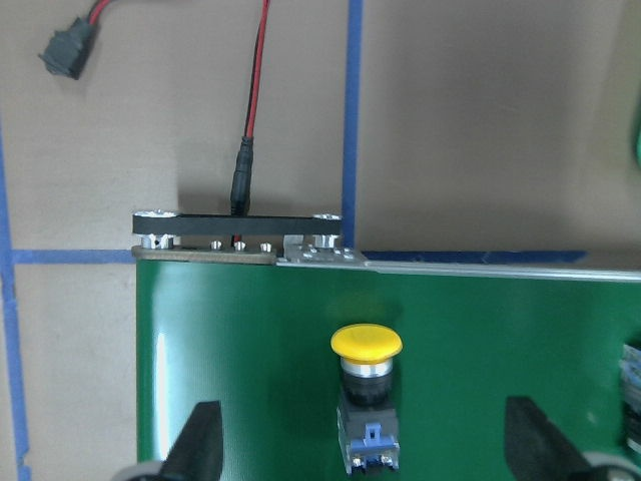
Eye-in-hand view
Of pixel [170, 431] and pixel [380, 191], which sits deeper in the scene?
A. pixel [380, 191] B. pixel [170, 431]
A.
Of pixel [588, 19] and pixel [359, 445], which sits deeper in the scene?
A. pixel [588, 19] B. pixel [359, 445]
A.
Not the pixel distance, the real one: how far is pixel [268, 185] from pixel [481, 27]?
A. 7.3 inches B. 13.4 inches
A.
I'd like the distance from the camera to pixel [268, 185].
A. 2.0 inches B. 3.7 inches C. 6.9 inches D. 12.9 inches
D.
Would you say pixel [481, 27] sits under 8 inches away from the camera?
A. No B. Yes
A.
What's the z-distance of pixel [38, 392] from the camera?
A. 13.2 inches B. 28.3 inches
A.
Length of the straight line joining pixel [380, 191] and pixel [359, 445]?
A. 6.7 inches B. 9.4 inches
A.
